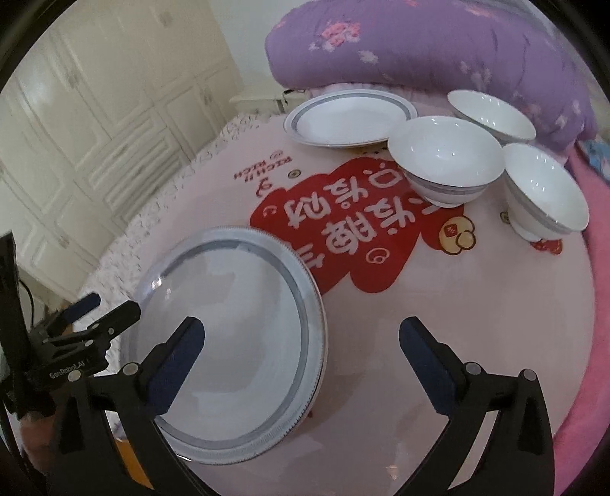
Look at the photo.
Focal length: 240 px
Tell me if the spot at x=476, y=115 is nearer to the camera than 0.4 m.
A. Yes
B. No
A
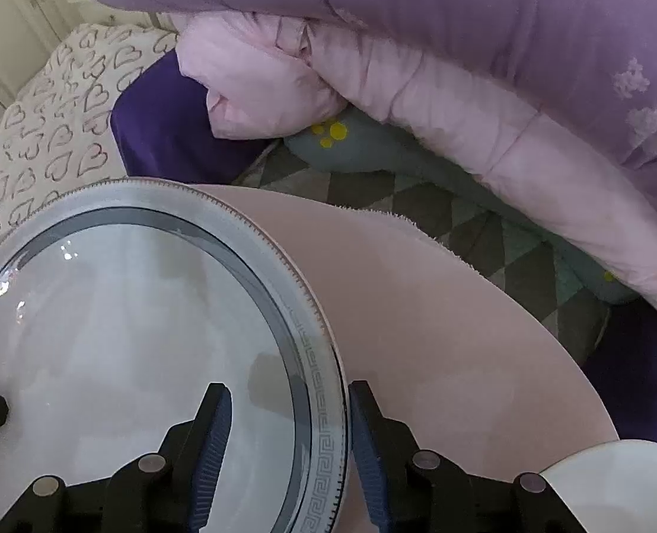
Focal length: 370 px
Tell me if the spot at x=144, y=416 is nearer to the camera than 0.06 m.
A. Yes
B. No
B
